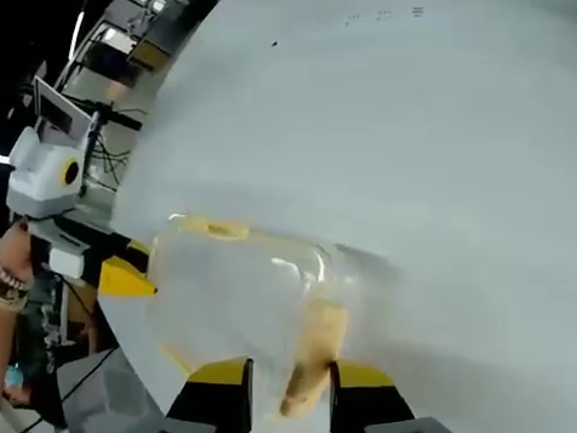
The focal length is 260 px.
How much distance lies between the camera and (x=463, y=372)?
0.111 meters

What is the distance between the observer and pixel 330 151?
0.713ft

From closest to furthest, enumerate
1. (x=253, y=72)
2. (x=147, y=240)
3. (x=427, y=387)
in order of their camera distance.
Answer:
(x=427, y=387) → (x=253, y=72) → (x=147, y=240)

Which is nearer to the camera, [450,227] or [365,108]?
[450,227]

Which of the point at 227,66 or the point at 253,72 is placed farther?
the point at 227,66

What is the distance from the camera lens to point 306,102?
0.251 meters

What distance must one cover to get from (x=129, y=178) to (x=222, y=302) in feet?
1.672

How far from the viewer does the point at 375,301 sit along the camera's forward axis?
16.2 centimetres

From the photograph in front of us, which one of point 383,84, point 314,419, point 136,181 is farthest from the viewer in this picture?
point 136,181

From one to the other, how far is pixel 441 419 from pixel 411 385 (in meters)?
0.037

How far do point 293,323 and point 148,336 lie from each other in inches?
11.43

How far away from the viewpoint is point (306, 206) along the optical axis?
8.52 inches

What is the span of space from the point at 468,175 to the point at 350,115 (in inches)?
4.48

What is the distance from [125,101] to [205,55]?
4824 millimetres

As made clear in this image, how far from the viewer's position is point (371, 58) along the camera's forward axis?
217 millimetres

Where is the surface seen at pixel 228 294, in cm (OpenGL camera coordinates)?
(-5.6, -7.1, -22.6)

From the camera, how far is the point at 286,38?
0.316 metres

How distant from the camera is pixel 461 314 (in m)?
0.125

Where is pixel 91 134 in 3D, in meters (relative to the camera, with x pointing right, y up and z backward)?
(-0.522, 0.243, -0.514)

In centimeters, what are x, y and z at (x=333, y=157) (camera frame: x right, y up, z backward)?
(3.8, 5.1, -21.3)

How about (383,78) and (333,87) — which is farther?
(333,87)

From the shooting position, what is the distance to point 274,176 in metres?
0.247

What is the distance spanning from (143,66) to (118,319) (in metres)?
5.232
